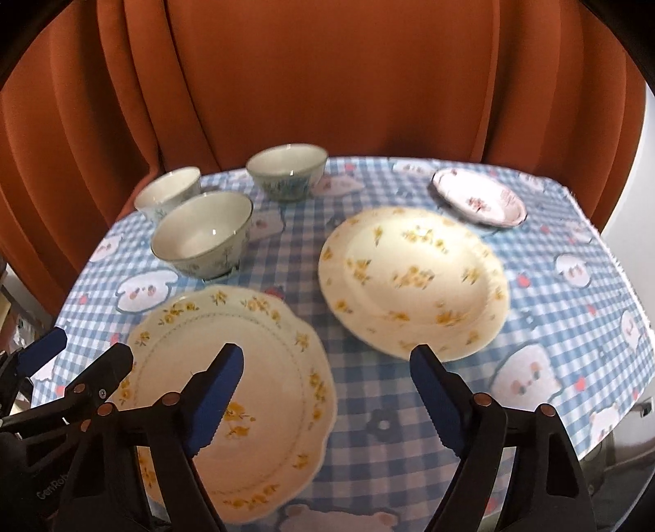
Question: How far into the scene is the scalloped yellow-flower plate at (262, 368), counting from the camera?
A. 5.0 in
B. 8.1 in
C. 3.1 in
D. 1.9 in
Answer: B

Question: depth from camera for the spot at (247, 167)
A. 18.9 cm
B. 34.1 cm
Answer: B

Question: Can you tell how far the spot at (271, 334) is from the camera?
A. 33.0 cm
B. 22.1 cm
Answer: B

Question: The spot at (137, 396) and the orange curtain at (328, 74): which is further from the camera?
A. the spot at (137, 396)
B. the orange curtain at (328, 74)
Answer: B

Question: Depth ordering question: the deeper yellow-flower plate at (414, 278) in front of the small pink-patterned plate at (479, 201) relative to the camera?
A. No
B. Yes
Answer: B

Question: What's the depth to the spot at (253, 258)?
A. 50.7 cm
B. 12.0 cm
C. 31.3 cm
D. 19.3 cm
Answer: C

